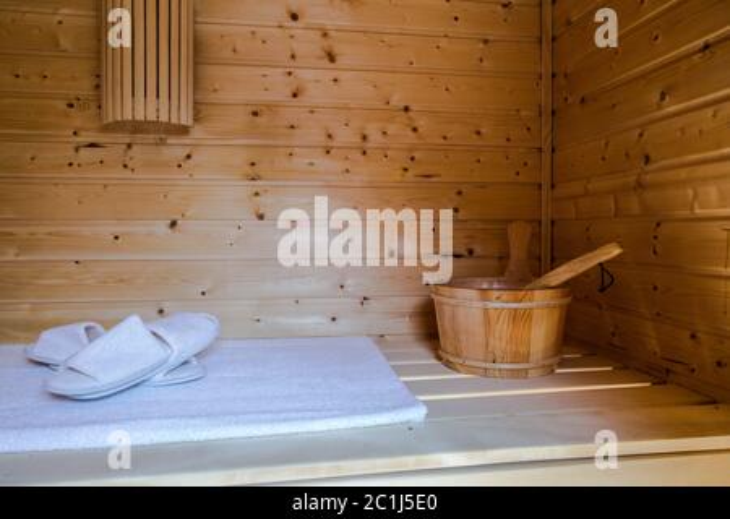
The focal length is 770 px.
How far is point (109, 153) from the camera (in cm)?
155.8
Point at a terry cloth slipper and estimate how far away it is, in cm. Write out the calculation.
Location: (83, 338)
Edge pixels: (38, 339), (205, 375)
Span in pixels = sqrt((205 - 38)^2 + (375 - 339)^2) = 171 px
Physical span: about 30.1 cm
Distance = focal length * physical span / span in pixels = 770 * 30.1 / 171 = 135.5 cm
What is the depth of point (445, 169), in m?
1.668
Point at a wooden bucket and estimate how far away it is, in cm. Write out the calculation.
Location: (500, 328)
Edge pixels: (438, 320), (562, 334)
Span in pixels = sqrt((562 - 438)^2 + (334 - 320)^2) = 125 px
Physical span: about 21.3 cm
Distance = focal length * physical span / span in pixels = 770 * 21.3 / 125 = 131.2 cm
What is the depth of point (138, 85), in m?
1.448
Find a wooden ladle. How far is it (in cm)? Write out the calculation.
Location: (576, 266)
Edge pixels: (526, 287), (620, 245)
Span in pixels = sqrt((620 - 526)^2 + (287 - 245)^2) = 103 px
Physical span: about 17.9 cm
Distance = focal length * physical span / span in pixels = 770 * 17.9 / 103 = 133.8 cm
